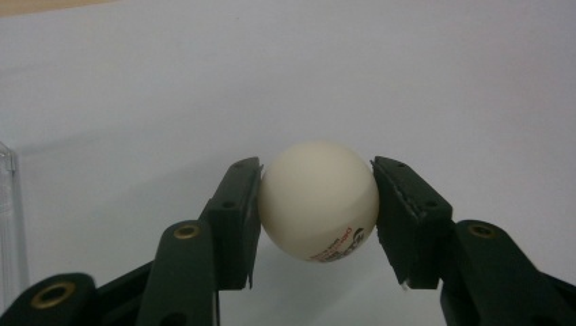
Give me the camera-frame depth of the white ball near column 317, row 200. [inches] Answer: ~3.0 in
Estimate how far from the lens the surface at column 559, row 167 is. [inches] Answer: ~8.1 in
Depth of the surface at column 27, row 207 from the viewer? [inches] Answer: ~5.7 in
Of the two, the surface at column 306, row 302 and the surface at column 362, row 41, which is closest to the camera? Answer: the surface at column 306, row 302
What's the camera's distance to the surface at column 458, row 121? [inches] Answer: ~8.4 in
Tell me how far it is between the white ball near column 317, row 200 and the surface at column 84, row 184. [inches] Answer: ~5.4 in
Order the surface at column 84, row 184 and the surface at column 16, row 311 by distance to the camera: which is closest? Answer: the surface at column 16, row 311
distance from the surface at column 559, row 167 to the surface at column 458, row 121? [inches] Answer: ~2.9 in
